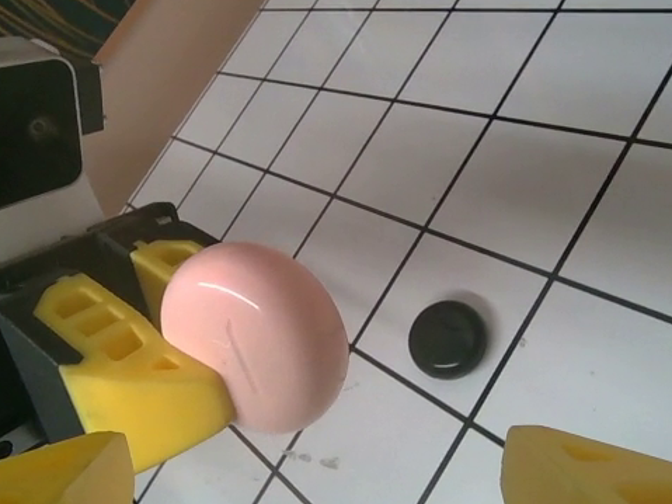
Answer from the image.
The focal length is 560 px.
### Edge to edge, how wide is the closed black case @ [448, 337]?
4.8 centimeters

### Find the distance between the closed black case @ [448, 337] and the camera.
33.5 centimeters

